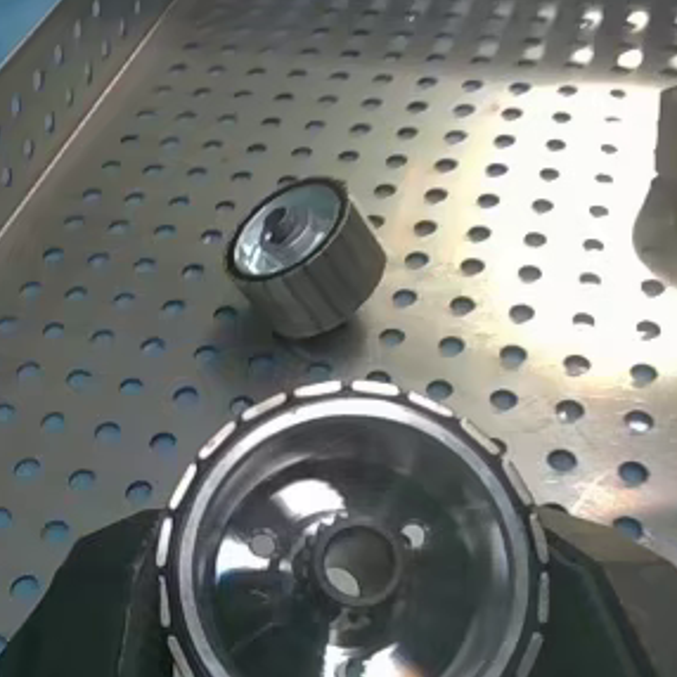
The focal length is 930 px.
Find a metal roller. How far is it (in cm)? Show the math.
Pixel: (306, 256)
Endpoints: (265, 198), (345, 319)
Span in pixels = √((345 − 265)² + (319 − 198)²) = 145 px
Physical span ≈ 3.7 cm
Distance from the camera = focal length × physical span / span in pixels = 930 × 3.7 / 145 = 23.7 cm
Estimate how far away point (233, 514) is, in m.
0.097
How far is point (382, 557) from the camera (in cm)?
9.3
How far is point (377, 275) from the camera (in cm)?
22.7
